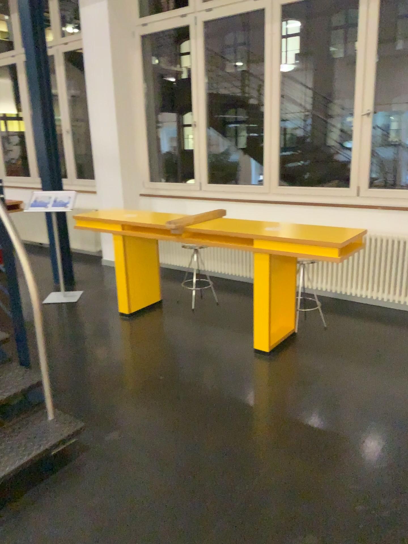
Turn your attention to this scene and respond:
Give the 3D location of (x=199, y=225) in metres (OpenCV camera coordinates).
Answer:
(-0.03, -0.31, 3.46)

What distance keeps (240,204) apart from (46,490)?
3390 mm

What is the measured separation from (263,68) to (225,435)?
353cm

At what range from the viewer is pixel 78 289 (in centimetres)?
490

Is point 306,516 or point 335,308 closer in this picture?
point 306,516

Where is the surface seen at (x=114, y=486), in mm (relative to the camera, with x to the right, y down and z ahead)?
(-398, 995, 2041)

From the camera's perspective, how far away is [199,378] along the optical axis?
9.75ft

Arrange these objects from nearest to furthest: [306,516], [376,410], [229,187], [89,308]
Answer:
1. [306,516]
2. [376,410]
3. [89,308]
4. [229,187]

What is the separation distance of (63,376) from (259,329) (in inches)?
54.4

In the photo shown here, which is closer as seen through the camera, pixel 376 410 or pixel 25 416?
pixel 25 416

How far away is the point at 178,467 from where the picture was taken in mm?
2150

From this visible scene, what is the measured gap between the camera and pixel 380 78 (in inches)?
151

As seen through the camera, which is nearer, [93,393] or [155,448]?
[155,448]

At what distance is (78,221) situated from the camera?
4332 millimetres

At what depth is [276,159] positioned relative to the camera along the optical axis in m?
4.61

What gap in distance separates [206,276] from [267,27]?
8.22 feet

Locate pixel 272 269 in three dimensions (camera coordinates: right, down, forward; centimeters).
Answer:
(48, 3, 318)

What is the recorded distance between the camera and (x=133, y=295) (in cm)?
413

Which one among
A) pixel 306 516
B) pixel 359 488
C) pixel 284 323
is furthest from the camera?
pixel 284 323

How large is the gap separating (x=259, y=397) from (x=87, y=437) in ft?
3.34

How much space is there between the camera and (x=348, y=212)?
4203 millimetres

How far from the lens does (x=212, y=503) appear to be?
6.35ft

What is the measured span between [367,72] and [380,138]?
56cm
